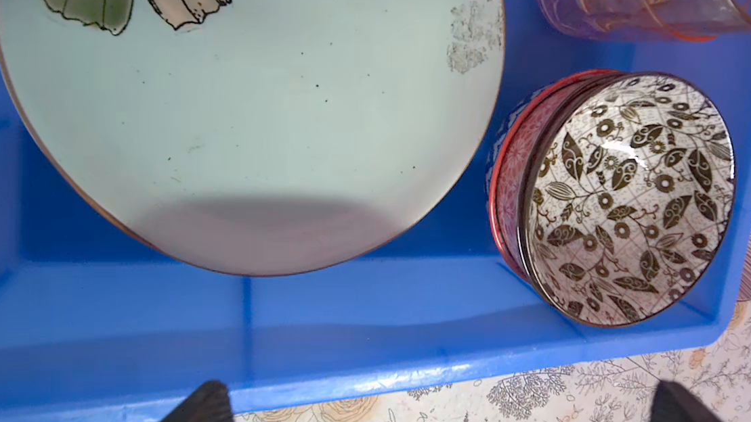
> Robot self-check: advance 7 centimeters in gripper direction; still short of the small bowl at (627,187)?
Yes.
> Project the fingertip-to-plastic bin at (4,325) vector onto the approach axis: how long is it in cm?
5.8 centimeters.
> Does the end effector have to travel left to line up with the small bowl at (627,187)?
No.
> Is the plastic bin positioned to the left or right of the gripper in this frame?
Left.
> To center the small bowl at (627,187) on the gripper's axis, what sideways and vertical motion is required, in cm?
Right: 11.2 centimeters, then down: 5.4 centimeters.
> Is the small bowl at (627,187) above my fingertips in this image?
Yes.
